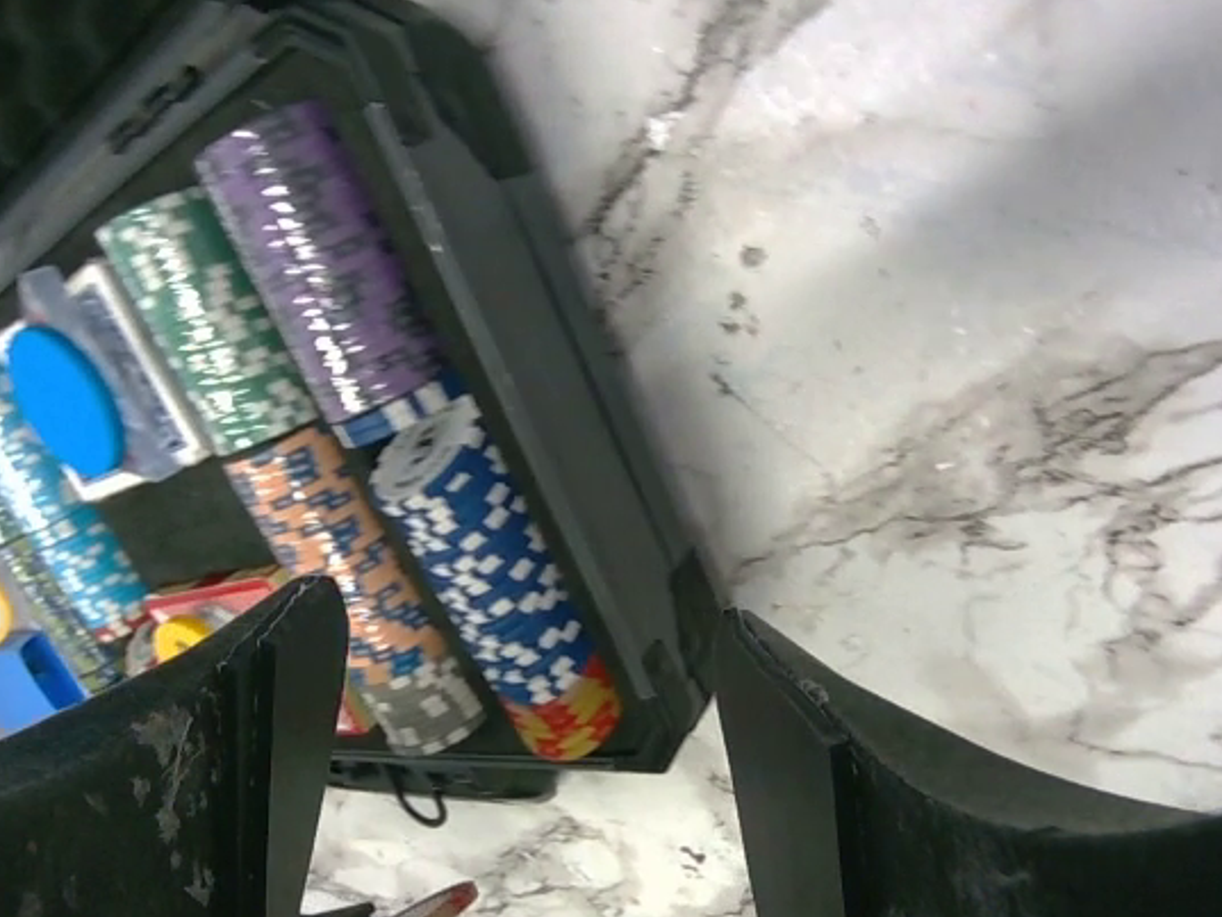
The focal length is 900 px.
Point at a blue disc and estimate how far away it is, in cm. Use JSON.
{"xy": [62, 394], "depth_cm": 27.2}
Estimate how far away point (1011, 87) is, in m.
0.17
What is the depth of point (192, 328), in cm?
23.5
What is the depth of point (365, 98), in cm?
19.0
